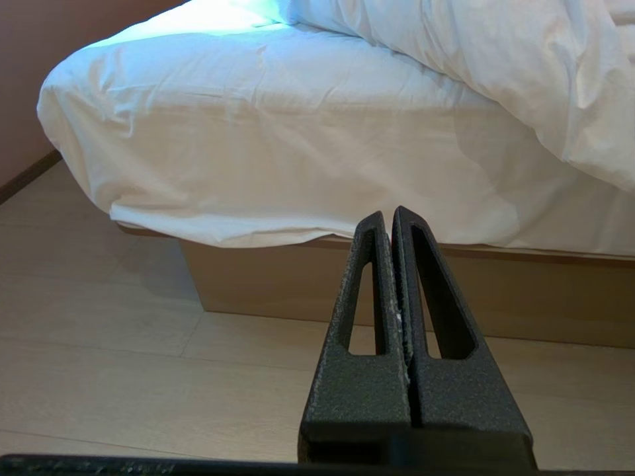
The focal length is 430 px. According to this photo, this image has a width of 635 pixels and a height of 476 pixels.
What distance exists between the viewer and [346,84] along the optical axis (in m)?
0.615

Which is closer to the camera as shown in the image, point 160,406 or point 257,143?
point 257,143

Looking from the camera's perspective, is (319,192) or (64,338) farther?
(64,338)

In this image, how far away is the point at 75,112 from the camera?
0.724 m

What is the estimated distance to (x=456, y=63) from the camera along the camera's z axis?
53.7 cm

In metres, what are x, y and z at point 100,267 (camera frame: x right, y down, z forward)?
(-0.577, 0.079, 1.199)

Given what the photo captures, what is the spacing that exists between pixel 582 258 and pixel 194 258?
2.393ft

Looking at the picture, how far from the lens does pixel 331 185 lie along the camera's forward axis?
2.205 feet

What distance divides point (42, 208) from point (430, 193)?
1.320 metres

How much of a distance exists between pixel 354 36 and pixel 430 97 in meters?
0.208

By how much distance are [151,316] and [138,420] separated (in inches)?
10.43

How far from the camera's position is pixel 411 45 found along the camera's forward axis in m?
0.590

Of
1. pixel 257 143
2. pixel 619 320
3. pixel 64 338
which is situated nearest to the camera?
pixel 257 143

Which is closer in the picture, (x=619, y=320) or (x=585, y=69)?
(x=585, y=69)

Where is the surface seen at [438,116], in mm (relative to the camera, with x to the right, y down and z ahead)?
(170, -170, 589)

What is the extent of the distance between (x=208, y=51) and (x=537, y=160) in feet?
1.753

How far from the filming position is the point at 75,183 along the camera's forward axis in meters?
1.549

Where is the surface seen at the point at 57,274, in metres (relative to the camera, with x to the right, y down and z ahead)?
(-0.685, 0.096, 1.192)

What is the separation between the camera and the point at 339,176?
65.9cm

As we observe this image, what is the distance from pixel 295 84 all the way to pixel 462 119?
9.63 inches

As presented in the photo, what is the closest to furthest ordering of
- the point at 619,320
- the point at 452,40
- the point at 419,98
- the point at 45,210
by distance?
1. the point at 452,40
2. the point at 419,98
3. the point at 619,320
4. the point at 45,210

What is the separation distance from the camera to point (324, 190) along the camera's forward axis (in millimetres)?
680

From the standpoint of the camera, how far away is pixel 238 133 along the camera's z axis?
0.674 metres
